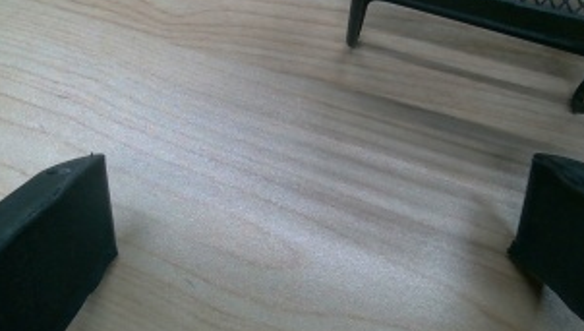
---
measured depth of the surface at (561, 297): 7.7 centimeters
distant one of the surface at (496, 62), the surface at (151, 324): the surface at (496, 62)
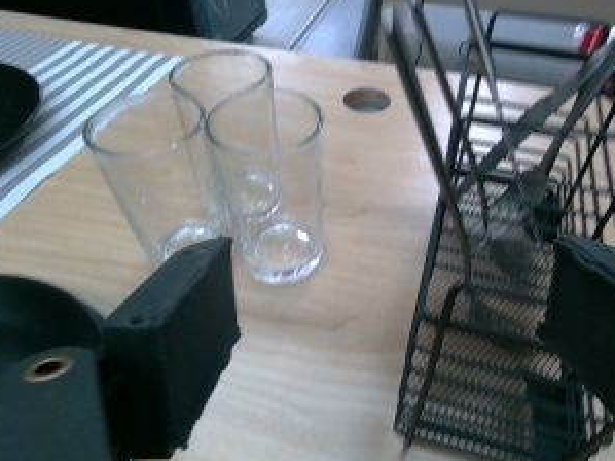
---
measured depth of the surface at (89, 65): 53.4 centimeters
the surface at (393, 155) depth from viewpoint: 39.5 centimeters
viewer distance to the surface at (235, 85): 31.0 centimeters
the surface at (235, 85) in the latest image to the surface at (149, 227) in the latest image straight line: 11.4 centimeters
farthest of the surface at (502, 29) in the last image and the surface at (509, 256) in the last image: the surface at (502, 29) in the last image
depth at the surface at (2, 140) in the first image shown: 10.6 centimeters
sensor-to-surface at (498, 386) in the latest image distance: 24.1 centimeters
